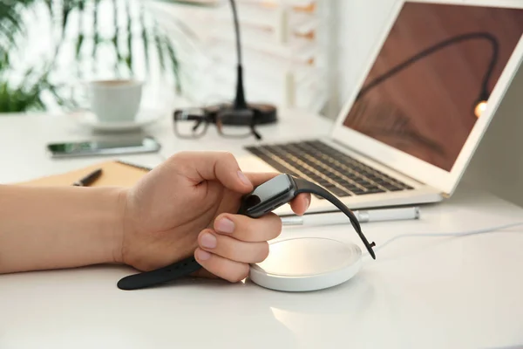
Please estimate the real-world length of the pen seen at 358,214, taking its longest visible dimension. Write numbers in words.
Five inches.

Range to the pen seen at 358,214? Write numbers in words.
Forty-one inches.

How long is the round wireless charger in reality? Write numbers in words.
Four inches.

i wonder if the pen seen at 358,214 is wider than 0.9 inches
No.

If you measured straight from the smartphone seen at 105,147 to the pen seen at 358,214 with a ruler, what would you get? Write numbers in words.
Eighteen inches.

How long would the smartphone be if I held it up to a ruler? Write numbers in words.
Six inches.

